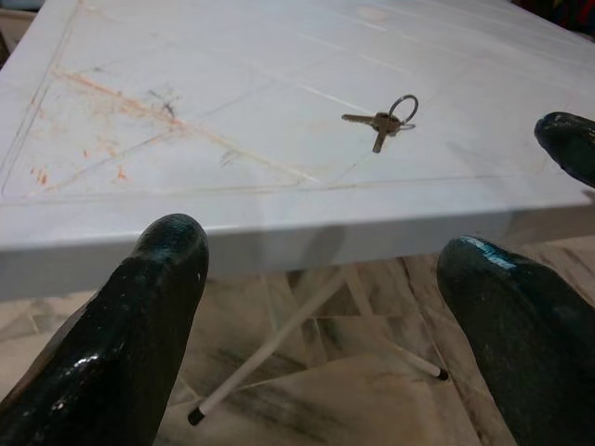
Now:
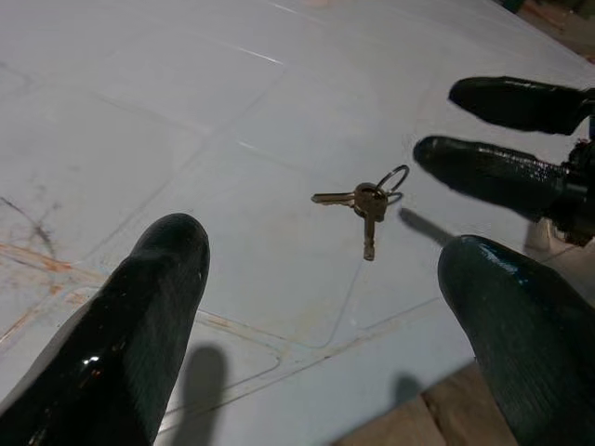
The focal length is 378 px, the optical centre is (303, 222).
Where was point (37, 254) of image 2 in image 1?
[165, 115]
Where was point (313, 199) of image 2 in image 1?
[343, 117]
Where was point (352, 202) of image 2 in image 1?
[372, 121]
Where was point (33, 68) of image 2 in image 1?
[175, 38]
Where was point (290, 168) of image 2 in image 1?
[331, 100]
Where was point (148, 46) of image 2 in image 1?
[246, 33]
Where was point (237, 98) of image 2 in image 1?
[302, 63]
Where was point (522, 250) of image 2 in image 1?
[510, 169]
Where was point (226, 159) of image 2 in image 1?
[286, 91]
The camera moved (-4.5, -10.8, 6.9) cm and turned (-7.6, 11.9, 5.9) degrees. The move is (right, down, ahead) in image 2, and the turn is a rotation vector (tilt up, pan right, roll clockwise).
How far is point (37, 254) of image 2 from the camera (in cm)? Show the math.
Match in image 1: (165, 115)
Lens distortion: small
Corrected for the turn = (165, 115) rotated by (7.6, -11.9, -5.9) degrees = (42, 64)
Shift in y = 64 - 254 = -190 px
Pixels from centre = 64 - 222 = -158 px
Depth = (focal length * move down - pixels from centre * move ahead) / shift = (378 * (-10.8) - (-158) * 6.9) / (-190) = (-4082.4 - (-1090.2)) / (-190) = -2992.2 / (-190) = 15.7 cm
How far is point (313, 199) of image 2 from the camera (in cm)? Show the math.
Match in image 1: (343, 117)
Lens distortion: small
Corrected for the turn = (343, 117) rotated by (7.6, -11.9, -5.9) degrees = (250, 60)
Shift in y = 60 - 199 = -139 px
Pixels from centre = 60 - 222 = -162 px
Depth = (focal length * move down - pixels from centre * move ahead) / shift = (378 * (-10.8) - (-162) * 6.9) / (-139) = (-4082.4 - (-1117.8)) / (-139) = -2964.6 / (-139) = 21.3 cm
